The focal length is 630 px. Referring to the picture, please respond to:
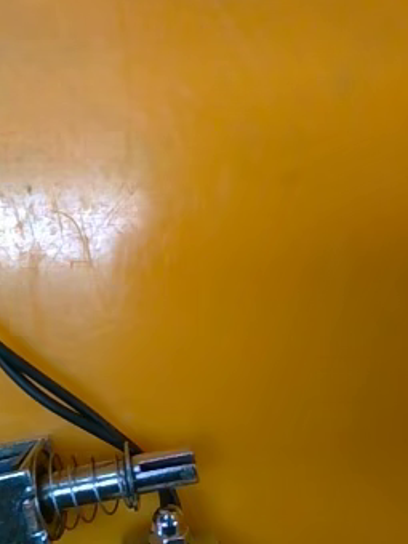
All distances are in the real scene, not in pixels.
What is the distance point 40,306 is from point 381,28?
6.7cm

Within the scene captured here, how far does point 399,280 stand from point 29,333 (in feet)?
0.193

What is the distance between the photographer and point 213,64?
9.7cm

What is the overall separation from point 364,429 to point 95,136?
0.063 m

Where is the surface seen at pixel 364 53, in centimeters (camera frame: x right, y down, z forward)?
(2.4, -3.3, 9.9)

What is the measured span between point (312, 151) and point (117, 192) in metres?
0.031

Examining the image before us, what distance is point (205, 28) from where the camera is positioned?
96 mm

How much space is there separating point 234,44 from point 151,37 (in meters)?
0.012

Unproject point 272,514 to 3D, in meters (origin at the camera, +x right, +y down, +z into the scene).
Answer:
(0.011, 0.040, 0.102)

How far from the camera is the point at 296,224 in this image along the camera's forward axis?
0.099 m

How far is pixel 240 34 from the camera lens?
97 millimetres

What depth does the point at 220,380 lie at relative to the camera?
0.100m

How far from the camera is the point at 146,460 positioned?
0.093 m

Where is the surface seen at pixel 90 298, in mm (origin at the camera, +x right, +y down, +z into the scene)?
(-18, 4, 97)

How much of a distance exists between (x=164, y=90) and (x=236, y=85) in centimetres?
1.1

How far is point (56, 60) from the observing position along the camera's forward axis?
0.094 meters

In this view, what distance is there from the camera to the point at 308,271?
3.93 inches

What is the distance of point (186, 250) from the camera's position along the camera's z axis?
98 mm
